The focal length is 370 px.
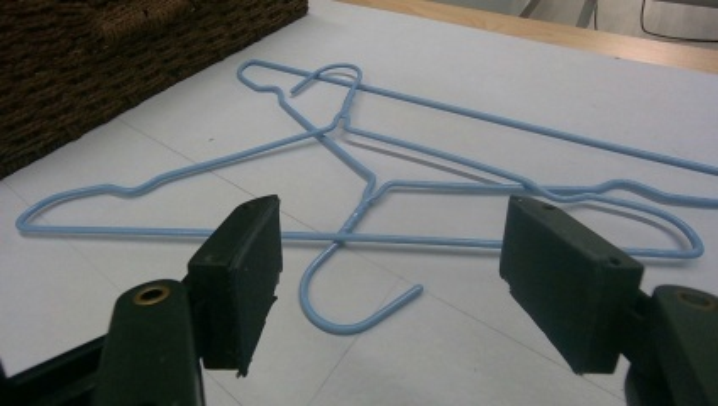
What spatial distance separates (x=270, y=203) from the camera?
95mm

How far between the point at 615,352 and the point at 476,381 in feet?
0.334

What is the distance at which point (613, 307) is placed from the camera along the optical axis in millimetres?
68

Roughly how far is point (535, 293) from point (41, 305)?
245 mm

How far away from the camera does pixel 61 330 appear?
18.9 centimetres

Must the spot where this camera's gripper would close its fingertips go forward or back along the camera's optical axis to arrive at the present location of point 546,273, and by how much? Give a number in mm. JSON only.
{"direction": "back", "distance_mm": 30}

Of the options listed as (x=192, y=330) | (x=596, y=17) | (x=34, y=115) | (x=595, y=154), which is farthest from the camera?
(x=596, y=17)

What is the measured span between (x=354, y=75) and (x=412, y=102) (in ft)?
0.227

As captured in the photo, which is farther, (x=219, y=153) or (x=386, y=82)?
(x=386, y=82)

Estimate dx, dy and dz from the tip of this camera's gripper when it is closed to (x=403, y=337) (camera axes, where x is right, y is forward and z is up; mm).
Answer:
(13, 62, -58)

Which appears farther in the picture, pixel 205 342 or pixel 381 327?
pixel 381 327

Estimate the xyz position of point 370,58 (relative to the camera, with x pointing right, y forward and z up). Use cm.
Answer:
(1.1, 35.8, 14.0)

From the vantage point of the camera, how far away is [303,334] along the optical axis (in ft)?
0.588

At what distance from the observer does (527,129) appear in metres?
0.270

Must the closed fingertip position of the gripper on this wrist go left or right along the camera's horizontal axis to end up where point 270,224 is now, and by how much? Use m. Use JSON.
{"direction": "left", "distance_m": 0.030}

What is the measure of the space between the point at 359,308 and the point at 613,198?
0.165m

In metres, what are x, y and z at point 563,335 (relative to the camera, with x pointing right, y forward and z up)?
(0.043, 0.077, -0.028)

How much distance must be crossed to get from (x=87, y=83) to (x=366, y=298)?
0.282m

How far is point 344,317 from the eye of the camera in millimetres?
183

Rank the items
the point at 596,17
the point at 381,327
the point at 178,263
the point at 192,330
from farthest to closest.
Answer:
the point at 596,17, the point at 178,263, the point at 381,327, the point at 192,330

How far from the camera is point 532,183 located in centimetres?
23.0

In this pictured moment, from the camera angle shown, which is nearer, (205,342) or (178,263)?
(205,342)

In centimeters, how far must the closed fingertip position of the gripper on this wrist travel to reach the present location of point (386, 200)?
12.2

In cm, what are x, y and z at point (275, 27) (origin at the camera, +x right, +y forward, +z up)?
(-9.3, 40.8, 19.5)

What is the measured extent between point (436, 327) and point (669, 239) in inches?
5.55

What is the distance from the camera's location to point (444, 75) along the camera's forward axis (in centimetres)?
32.7

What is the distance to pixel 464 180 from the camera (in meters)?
0.241
